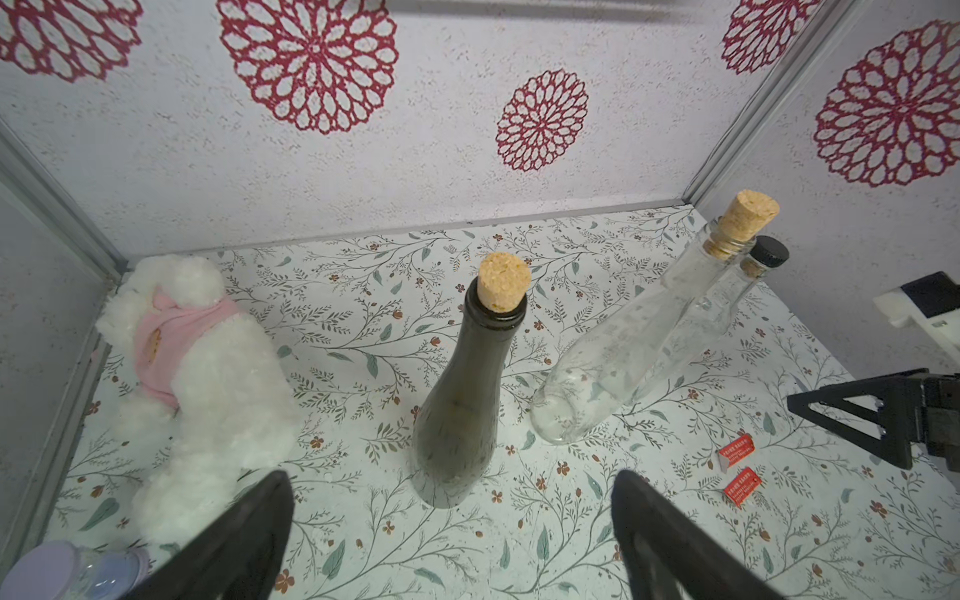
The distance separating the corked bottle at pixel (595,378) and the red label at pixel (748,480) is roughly 30.1 centimetres.
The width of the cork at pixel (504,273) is 2.1 centimetres.
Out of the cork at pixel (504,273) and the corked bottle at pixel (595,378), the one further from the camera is the corked bottle.
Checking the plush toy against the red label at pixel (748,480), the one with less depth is the plush toy.
